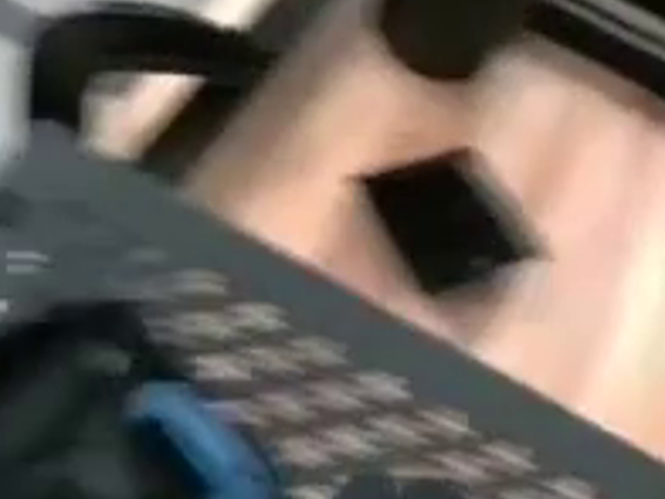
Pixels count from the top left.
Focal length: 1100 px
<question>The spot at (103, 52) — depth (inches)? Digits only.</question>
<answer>17.4</answer>
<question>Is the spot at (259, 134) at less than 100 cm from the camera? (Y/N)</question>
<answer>Y</answer>
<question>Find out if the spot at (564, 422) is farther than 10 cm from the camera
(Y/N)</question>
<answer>Y</answer>
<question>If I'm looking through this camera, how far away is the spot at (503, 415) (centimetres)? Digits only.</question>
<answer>22.9</answer>
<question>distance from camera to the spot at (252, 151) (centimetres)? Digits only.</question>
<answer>46.4</answer>
